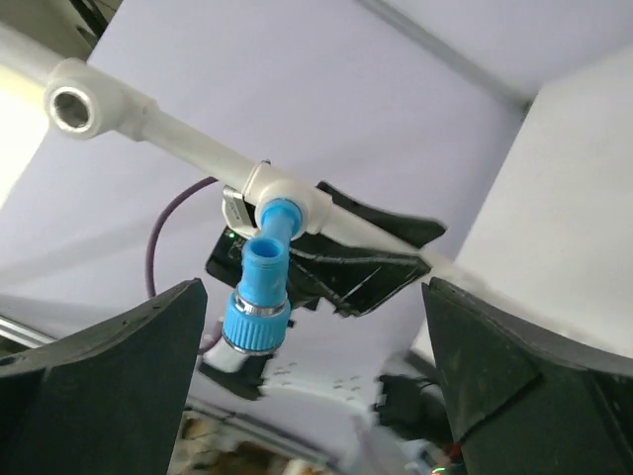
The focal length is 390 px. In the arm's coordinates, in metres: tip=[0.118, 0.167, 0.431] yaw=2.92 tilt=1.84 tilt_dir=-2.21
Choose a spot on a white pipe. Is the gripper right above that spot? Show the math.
White pipe: pixel (23, 54)
Spot straight below the gripper: right of the image
Gap right in the image ≈ -0.029 m
Gap up in the image ≈ 0.142 m
Image right, in the arm's axes = (cos(yaw), sin(yaw)) = (cos(2.92), sin(2.92)) = (-0.976, 0.220)
Image up, in the arm's axes = (-sin(yaw), cos(yaw)) = (-0.220, -0.976)
Move = gap right · image right + gap up · image up = -0.029 · (-0.976, 0.220) + 0.142 · (-0.220, -0.976) = (-0.003, -0.145) m
Goal = tip + move = (0.118, 0.167) + (-0.003, -0.145) = (0.115, 0.022) m
Distance to move = √((-0.003)² + (-0.145)²) = 0.145 m
Lined up (within 0.02 m)? 0.145 ≥ 0.02, so no
